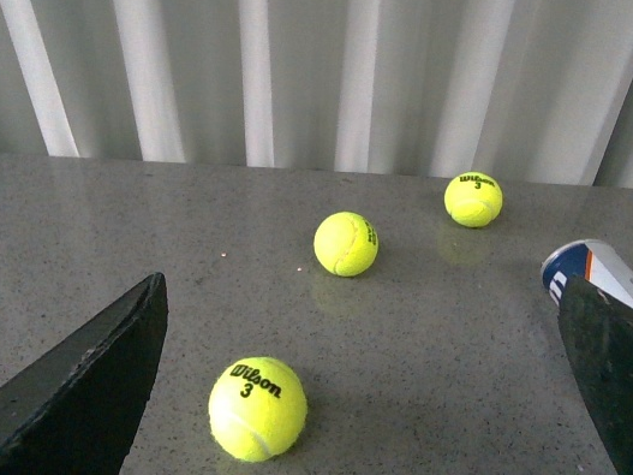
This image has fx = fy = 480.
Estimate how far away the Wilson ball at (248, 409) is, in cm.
33.1
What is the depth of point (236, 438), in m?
0.308
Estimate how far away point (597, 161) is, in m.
0.695
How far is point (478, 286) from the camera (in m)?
0.512
